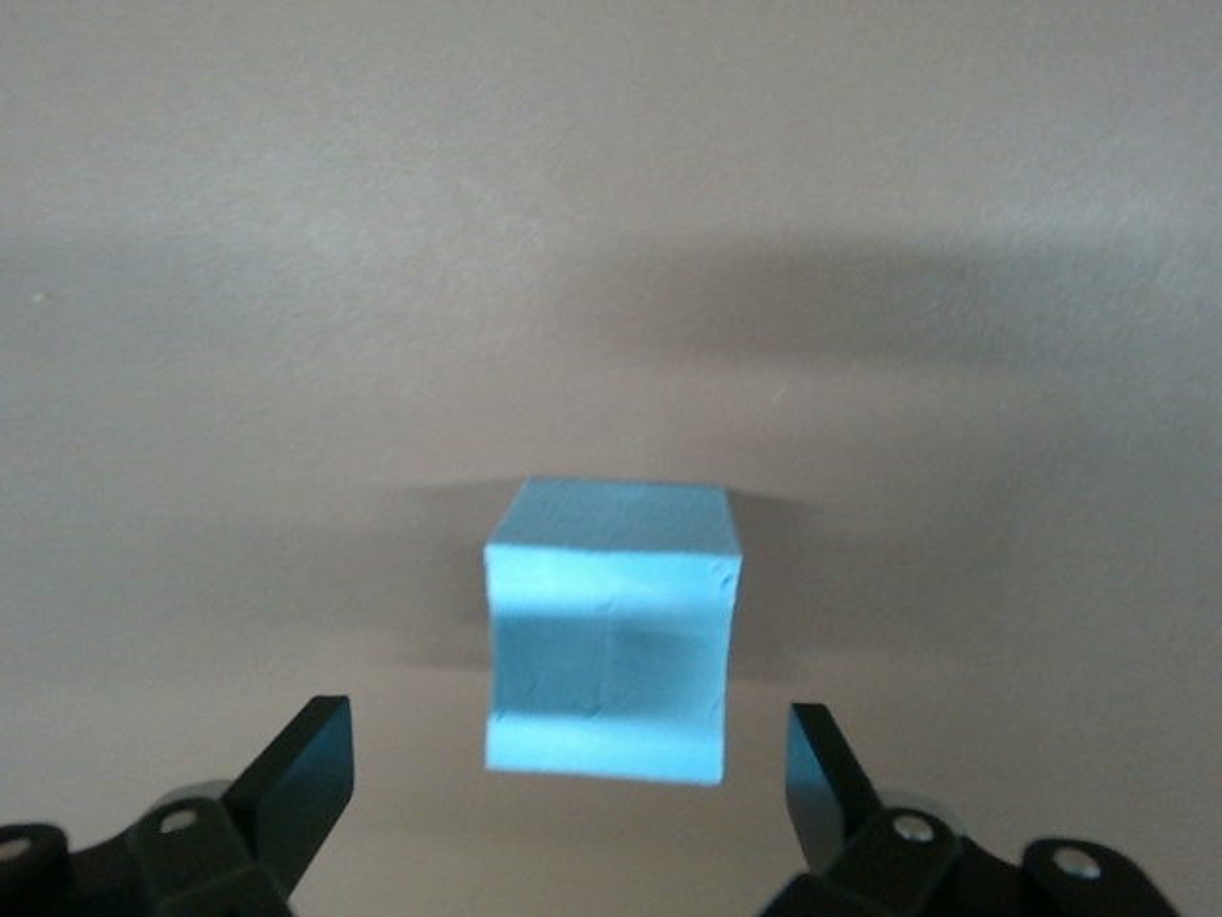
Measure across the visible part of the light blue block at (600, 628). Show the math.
Physical size ≈ 5.6 cm
Opposite edges: (489, 622), (731, 637)
Apparent size = sqrt((731 - 489)^2 + (637 - 622)^2) = 242 px
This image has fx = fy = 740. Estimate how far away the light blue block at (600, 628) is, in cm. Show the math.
Depth = focal length * physical size / apparent size = 740 * 5.6 / 242 = 17.1 cm
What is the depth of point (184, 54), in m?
0.198
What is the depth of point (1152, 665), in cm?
23.0
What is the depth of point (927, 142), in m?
0.196
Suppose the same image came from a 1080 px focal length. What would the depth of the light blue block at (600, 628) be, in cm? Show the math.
Depth = focal length * physical size / apparent size = 1080 * 5.6 / 242 = 25.0 cm
